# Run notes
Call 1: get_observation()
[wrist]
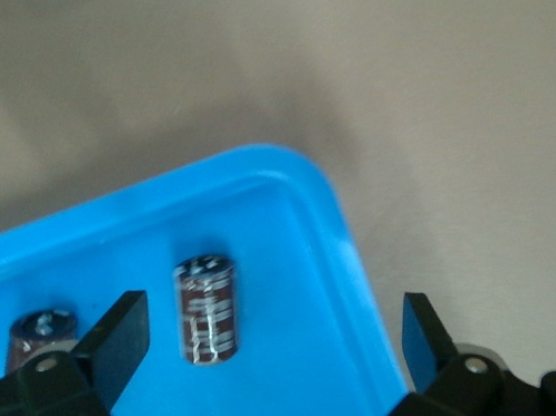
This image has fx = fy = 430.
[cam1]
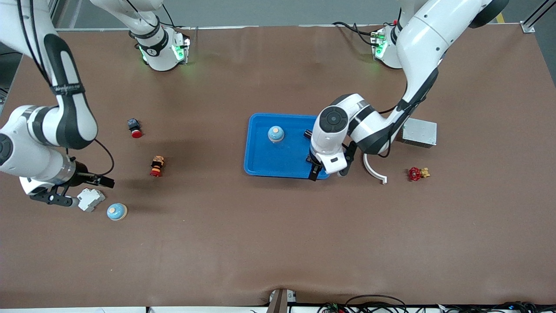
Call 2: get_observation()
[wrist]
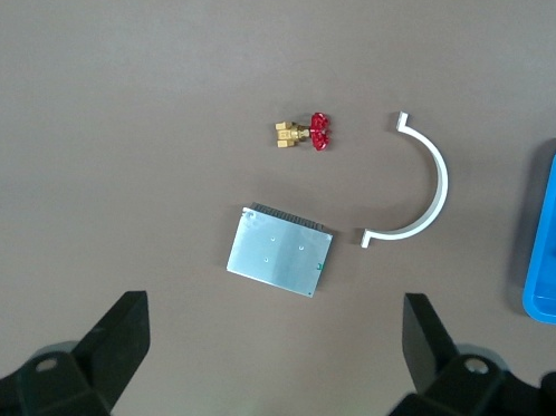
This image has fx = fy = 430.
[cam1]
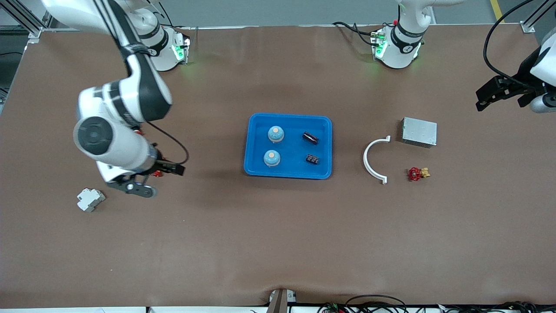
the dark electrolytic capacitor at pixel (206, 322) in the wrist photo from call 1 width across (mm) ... 27
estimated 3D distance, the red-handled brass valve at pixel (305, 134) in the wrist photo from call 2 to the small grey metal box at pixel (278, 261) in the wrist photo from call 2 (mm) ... 183
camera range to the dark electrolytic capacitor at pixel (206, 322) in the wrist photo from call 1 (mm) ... 205
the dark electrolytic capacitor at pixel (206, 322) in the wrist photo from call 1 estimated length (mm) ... 52
